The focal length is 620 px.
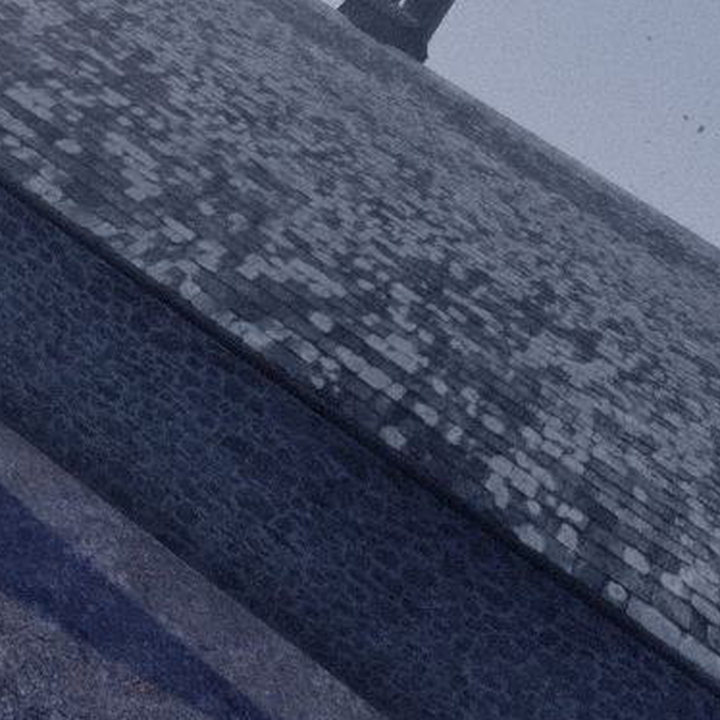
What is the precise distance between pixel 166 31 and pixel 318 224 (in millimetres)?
5420

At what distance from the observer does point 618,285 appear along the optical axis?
1131cm

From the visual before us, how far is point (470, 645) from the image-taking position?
735 centimetres

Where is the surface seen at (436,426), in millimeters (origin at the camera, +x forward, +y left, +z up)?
(7858, -974, -878)

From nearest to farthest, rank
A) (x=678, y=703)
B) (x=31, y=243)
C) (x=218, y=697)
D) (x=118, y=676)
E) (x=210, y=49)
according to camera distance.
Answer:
(x=118, y=676), (x=218, y=697), (x=678, y=703), (x=31, y=243), (x=210, y=49)

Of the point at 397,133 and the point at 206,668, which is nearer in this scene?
the point at 206,668

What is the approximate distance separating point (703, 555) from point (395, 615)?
4075 millimetres

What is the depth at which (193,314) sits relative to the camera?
310 inches

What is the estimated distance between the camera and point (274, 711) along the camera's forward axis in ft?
20.9

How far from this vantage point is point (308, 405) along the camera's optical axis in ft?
24.9

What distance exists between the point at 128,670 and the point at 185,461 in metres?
2.88

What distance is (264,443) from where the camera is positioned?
787cm

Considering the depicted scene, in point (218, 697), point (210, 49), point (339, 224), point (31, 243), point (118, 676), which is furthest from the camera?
point (210, 49)

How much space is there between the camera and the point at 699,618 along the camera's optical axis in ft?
23.6

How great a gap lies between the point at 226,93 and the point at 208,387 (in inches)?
239

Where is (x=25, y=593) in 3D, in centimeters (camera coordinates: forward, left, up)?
(583, 327, -230)

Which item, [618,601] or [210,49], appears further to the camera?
[210,49]

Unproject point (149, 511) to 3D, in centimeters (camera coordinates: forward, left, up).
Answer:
(813, 284, -206)

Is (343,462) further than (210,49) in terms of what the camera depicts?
No

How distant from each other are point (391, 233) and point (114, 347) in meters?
4.66

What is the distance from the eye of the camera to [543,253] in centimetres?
1127

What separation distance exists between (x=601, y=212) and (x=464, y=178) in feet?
10.1

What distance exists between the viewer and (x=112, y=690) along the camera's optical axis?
211 inches
